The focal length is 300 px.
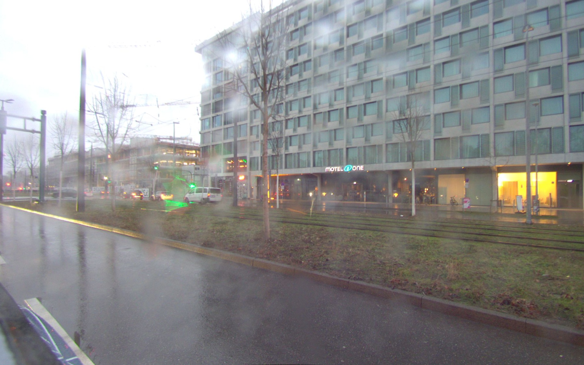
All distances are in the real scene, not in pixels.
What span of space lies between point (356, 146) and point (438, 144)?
1392 centimetres

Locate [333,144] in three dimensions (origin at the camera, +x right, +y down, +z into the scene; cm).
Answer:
(663, -517, 4367)

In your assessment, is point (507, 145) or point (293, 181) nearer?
point (507, 145)

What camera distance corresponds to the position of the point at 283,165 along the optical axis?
49765 mm

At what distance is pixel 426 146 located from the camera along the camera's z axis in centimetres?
3536

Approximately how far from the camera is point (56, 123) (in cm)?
2068

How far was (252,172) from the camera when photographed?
54.8 m

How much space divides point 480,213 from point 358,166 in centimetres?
1710

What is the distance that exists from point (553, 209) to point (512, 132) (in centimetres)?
807

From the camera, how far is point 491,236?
8.22 metres

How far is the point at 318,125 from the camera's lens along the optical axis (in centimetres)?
4556

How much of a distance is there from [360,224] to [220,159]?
184ft

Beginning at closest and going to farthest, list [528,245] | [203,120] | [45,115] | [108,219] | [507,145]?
[528,245]
[108,219]
[45,115]
[507,145]
[203,120]

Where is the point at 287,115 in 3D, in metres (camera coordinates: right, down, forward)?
(0.00, -1.71, 8.10)

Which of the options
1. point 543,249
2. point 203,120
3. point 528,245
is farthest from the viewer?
point 203,120

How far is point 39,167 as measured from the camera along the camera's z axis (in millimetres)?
23906

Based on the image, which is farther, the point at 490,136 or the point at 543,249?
the point at 490,136

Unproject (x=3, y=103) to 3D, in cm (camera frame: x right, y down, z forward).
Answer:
(-3557, -947, 3799)

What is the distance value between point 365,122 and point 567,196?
2189 cm

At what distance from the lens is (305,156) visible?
1840 inches

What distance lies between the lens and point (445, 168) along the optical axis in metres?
34.9

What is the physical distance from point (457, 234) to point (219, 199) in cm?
2643
